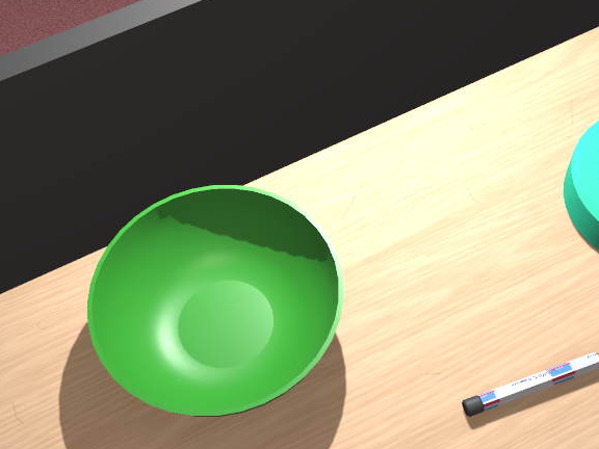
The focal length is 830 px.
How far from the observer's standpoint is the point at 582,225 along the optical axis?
55.7 cm

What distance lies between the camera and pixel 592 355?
20.14 inches

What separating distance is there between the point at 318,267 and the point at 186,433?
0.134m

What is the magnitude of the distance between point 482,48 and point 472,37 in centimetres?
2.2

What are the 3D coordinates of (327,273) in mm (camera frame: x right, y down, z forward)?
(17, 31, 527)

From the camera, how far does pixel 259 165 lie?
2.311ft

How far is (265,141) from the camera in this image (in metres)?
0.683

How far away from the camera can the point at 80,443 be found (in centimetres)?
51.5

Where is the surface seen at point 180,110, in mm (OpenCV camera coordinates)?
(-87, -83, 607)

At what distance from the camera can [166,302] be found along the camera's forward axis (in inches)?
21.91

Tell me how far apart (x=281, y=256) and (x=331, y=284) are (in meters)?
0.052

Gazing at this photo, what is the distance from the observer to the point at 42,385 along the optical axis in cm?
53.8

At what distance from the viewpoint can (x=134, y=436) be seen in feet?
1.691

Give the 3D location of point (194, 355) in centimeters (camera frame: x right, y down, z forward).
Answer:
(-6.8, 8.5, 53.7)

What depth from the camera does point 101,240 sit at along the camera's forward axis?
2.242 feet
